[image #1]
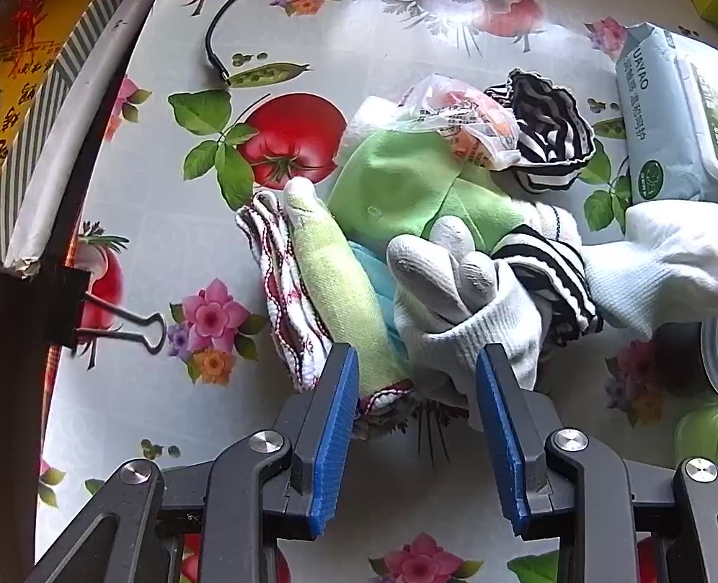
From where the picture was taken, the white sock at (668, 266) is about 15.6 cm away.
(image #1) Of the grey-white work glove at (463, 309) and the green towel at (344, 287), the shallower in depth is the grey-white work glove.
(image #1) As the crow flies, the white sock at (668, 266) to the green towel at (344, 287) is 13.8 cm.
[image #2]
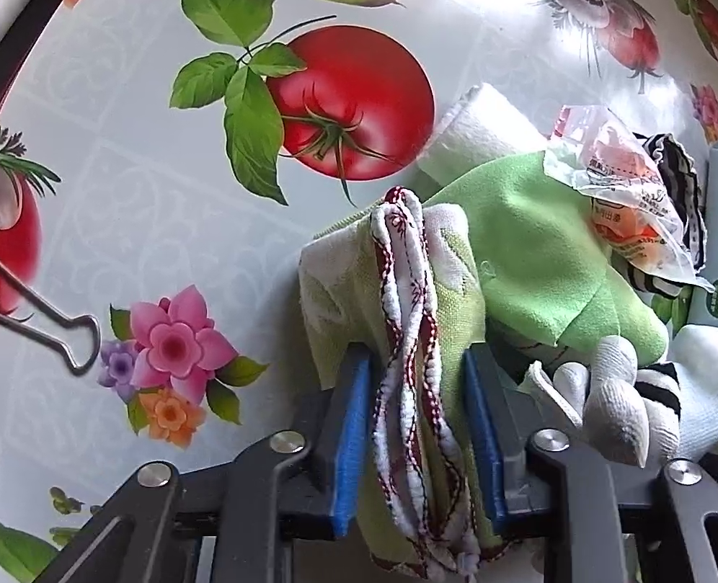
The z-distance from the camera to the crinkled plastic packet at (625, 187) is 11.7 cm.
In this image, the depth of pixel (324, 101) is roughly 15.8 cm.
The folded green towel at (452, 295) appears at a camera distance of 10.7 cm.
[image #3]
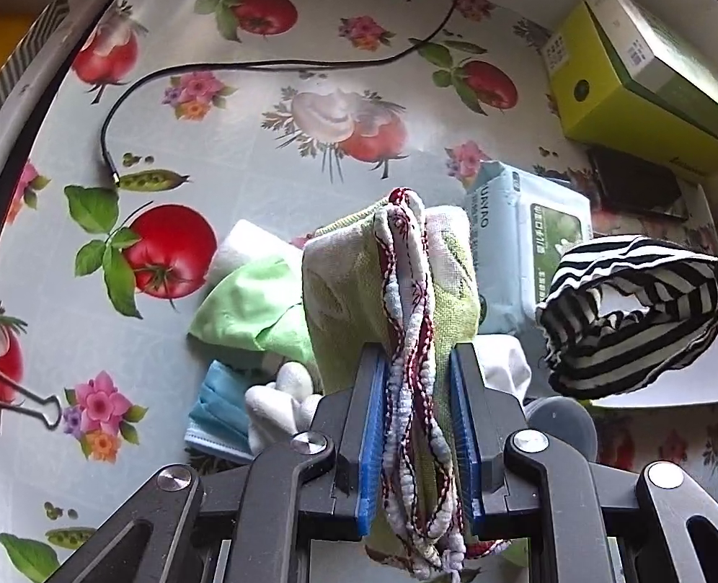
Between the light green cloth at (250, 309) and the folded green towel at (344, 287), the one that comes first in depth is the folded green towel.
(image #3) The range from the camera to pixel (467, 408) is 9.3 cm.
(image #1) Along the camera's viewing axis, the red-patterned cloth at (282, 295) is 17.5 cm out.
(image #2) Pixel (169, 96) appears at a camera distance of 14.4 cm.
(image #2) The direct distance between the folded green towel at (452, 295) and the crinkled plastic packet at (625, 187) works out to 6.9 cm.
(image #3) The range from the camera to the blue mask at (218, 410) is 23.9 cm.
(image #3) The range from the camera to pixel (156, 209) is 28.6 cm.
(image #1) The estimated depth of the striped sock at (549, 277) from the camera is 16.2 cm.
